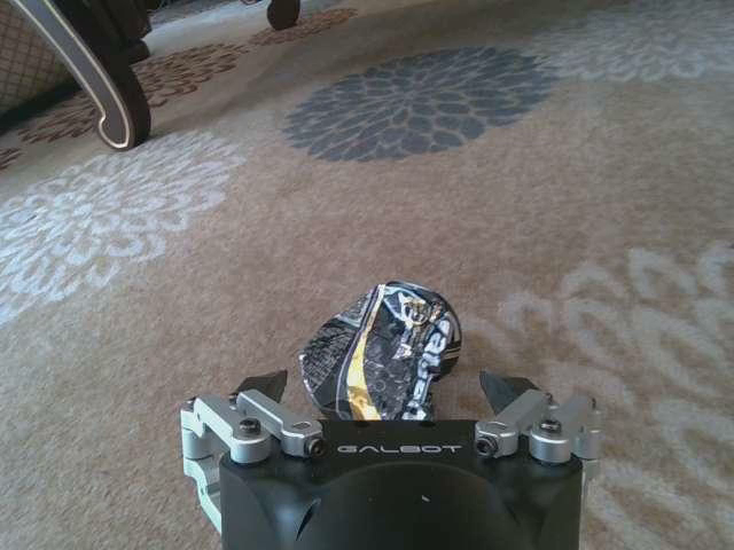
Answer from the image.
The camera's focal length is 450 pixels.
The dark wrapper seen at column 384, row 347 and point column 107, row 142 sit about 0.72m from each other.
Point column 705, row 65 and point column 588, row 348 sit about 0.43m from each other.
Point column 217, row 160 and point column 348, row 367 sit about 0.46m from each other.
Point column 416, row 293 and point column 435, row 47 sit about 0.66m from each other.
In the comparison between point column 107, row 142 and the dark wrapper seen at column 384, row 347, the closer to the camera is the dark wrapper seen at column 384, row 347.
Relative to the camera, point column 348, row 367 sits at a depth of 0.26m.
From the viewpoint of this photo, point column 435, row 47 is 0.77m away.
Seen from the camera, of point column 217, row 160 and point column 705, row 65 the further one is point column 217, row 160.
